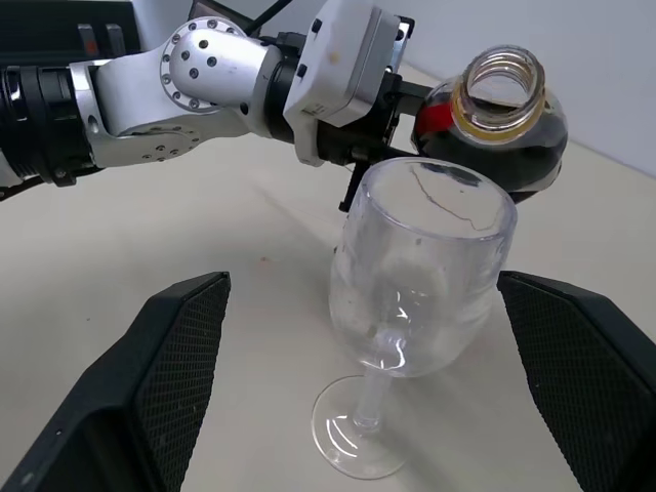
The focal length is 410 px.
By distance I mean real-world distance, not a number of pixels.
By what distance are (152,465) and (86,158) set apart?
24.7 centimetres

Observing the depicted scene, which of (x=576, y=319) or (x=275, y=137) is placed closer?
(x=576, y=319)

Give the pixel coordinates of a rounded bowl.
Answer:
[415,298]

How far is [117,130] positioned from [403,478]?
0.28m

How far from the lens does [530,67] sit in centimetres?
16.9

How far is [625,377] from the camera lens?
6.1 cm

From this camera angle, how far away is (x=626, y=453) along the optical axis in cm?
6.1

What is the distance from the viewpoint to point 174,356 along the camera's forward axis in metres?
0.07

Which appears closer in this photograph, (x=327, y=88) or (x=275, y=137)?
(x=327, y=88)

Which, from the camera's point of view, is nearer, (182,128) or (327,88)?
(327,88)

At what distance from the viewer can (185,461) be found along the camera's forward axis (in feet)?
0.24

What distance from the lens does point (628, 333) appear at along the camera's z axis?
0.221 feet

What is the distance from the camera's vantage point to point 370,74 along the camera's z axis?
0.613ft

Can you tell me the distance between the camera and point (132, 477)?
61 mm

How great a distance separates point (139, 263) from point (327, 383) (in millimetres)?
201

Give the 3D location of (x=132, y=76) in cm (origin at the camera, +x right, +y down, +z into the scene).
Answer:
(-11.7, -10.5, 24.6)

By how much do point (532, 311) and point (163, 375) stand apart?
77 mm

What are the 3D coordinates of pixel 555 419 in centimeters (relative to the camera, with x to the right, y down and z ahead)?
(4.6, 3.5, 7.9)
